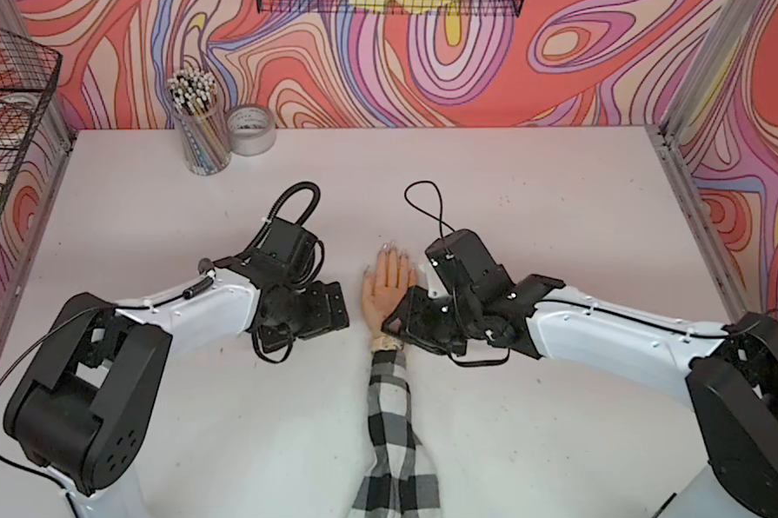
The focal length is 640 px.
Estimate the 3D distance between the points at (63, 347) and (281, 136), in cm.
78.5
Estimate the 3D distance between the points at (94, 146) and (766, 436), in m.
1.153
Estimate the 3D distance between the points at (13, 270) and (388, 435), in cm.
69.7
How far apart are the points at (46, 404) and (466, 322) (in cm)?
42.0
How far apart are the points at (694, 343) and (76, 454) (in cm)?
48.5
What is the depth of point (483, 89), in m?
1.210
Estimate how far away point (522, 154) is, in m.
1.209
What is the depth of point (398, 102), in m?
1.226
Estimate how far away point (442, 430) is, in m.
0.877
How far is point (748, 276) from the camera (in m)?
1.058
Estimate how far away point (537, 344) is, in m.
0.634
